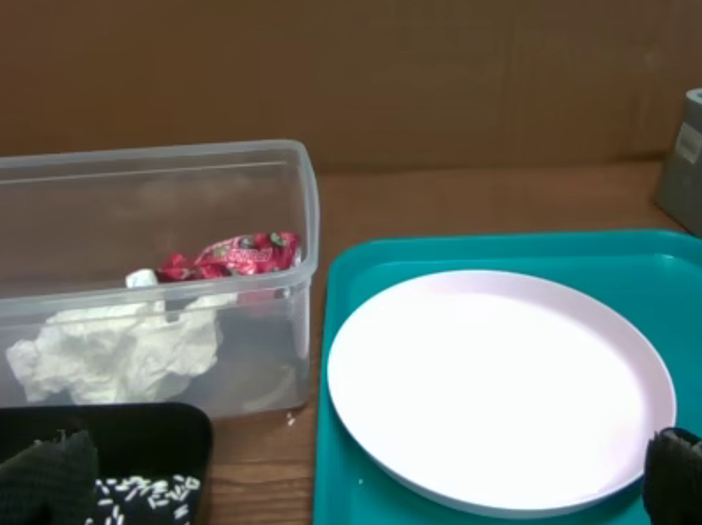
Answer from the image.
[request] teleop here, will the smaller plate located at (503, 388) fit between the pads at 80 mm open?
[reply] no
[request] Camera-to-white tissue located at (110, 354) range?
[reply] 279 mm
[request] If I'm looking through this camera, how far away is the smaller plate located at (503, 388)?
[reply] 331 mm
